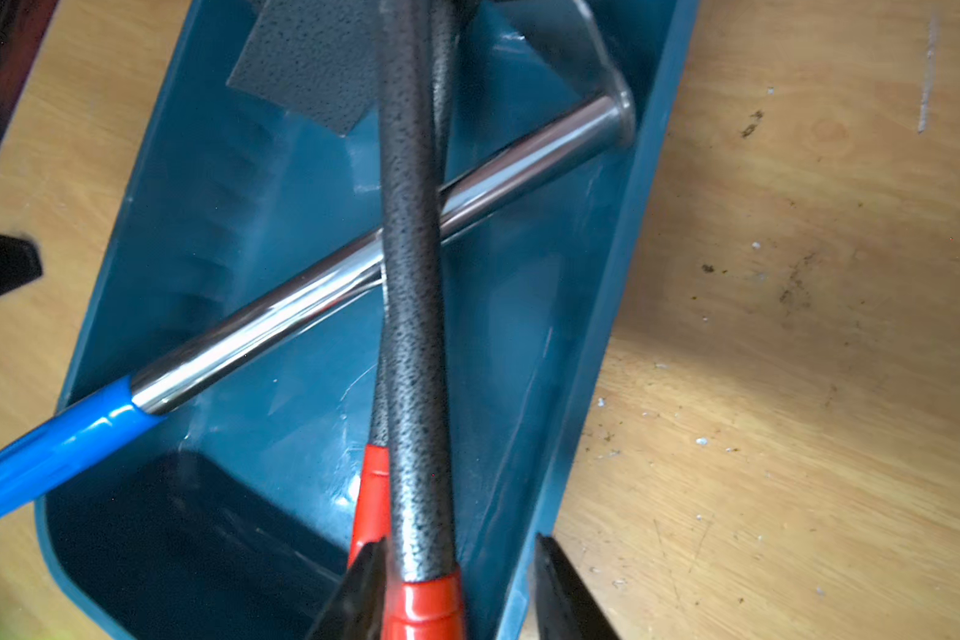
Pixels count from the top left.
Operator: Looking through the wrist camera, do I go up or down to face the small hoe at (414, 320) head-on?
Robot: up
Operator: How far from the camera would you say the small hoe at (414, 320) is (centimeters)? No need to be exact. Leave out the unit.
Robot: 14
Operator: Is the target, the small hoe at (414, 320), left or right of where the fingers are?
Robot: left
